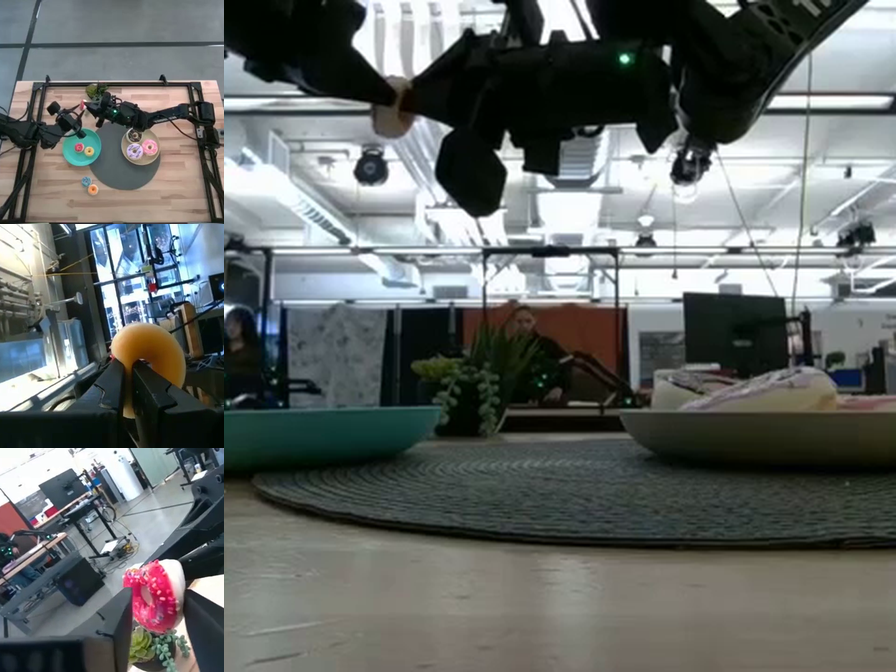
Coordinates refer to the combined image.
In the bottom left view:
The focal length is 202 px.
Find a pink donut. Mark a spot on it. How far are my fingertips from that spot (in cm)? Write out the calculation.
Where the fingertips would meet: at (160, 597), depth ≈ 11.0 cm
Pink donut: at (153, 596), depth ≈ 10.6 cm
Ahead = object depth − fingertip depth = 10.6 − 11.0 = -0.4 cm
Right of the fingertips ≈ -0.4 cm
Down from the fingertips ≈ -0.1 cm
Straight-line distance = √(ahead² + right² + down²) = √((-0.4)² + (-0.4)² + (-0.1)²) = 0.6 cm
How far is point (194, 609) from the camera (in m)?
0.089
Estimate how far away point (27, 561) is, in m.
2.351
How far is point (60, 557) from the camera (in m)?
3.036
